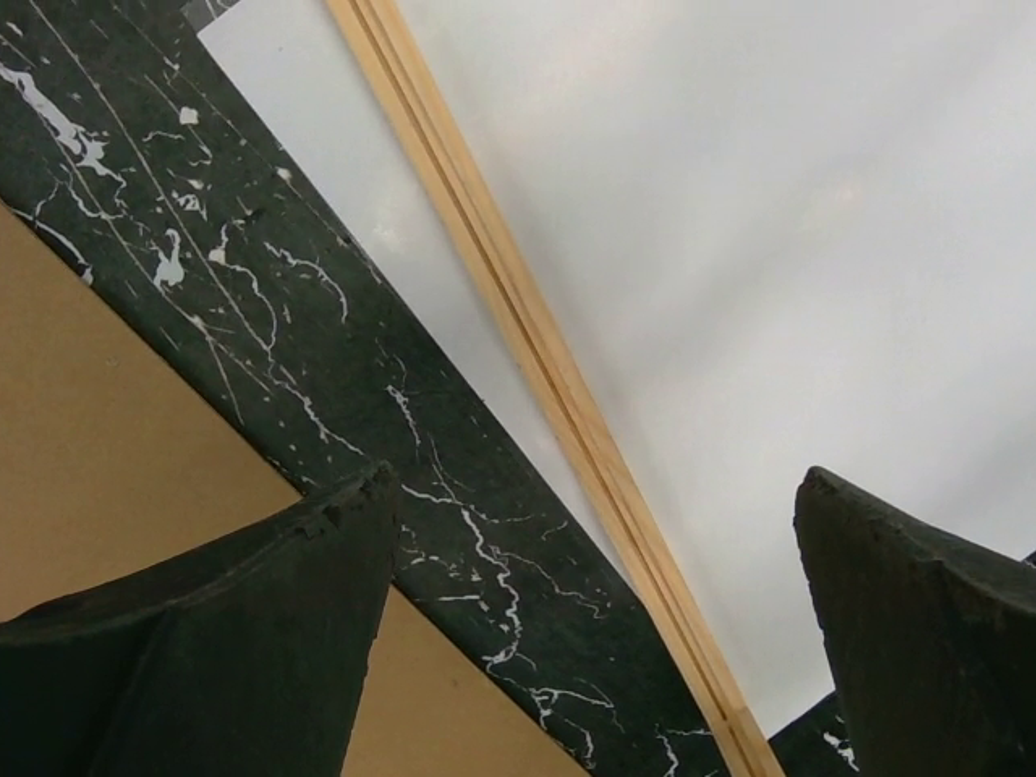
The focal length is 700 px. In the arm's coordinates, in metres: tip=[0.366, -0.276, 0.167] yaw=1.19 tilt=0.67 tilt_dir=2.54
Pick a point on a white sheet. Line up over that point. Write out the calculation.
White sheet: pixel (823, 190)
Going straight down, the gripper lands at: (541, 359)
Error right in the picture ≈ 0.118 m
Error up in the picture ≈ 0.069 m
Picture right, in the arm's axes = (cos(yaw), sin(yaw)) = (cos(1.19), sin(1.19)) = (0.372, 0.928)
Picture up, in the arm's axes = (-sin(yaw), cos(yaw)) = (-0.928, 0.372)
Move = error right * picture right + error up * picture up = 0.118 * (0.372, 0.928) + 0.069 * (-0.928, 0.372) = (-0.020, 0.135) m
Goal = tip + move = (0.366, -0.276) + (-0.020, 0.135) = (0.346, -0.141) m
Distance to move = sqrt((-0.020)^2 + 0.135^2) = 0.136 m
Lined up already (within 0.02 m)? 0.136 >= 0.02, so no
